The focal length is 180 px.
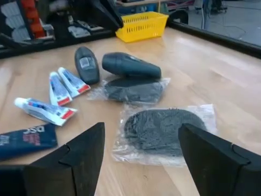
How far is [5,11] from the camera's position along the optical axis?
5.347 feet

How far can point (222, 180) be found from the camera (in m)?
0.068

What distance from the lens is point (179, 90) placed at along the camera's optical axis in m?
0.294

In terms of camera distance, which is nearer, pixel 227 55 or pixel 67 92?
pixel 67 92

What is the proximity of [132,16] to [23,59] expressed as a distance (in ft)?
1.179

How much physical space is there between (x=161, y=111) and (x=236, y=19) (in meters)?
4.184

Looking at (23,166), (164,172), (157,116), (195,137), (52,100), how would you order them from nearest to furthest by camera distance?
1. (23,166)
2. (195,137)
3. (164,172)
4. (157,116)
5. (52,100)

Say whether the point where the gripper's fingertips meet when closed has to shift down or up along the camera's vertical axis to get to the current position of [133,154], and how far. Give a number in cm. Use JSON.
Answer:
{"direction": "down", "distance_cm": 4.3}

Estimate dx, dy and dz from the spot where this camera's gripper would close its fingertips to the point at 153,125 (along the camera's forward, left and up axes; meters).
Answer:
(0.115, -0.023, -0.016)

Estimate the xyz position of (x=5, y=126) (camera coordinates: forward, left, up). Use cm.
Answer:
(24.4, 17.9, -4.1)

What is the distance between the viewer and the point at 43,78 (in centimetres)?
36.4

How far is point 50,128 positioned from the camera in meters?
0.226

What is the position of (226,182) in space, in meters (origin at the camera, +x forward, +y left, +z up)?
(0.066, -0.035, -0.031)

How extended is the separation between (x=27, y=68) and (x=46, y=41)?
0.148 m

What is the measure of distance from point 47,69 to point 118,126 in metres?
0.265

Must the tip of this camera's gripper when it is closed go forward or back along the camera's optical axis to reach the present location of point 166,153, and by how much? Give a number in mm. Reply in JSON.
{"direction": "forward", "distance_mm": 79}

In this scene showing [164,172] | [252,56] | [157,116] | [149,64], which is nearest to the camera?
[164,172]

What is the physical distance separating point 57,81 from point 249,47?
0.403m

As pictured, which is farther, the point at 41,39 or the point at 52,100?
the point at 41,39

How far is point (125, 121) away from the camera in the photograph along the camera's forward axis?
0.239m

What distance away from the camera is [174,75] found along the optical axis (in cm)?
33.5

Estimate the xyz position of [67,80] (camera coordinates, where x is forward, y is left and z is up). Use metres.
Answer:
(0.316, 0.115, 0.032)

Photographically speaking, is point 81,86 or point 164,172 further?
point 81,86

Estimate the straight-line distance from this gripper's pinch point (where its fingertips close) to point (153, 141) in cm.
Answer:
10.0

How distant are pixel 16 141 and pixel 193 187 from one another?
0.195m

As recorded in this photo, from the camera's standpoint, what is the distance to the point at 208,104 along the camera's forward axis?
258 millimetres

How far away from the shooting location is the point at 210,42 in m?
0.474
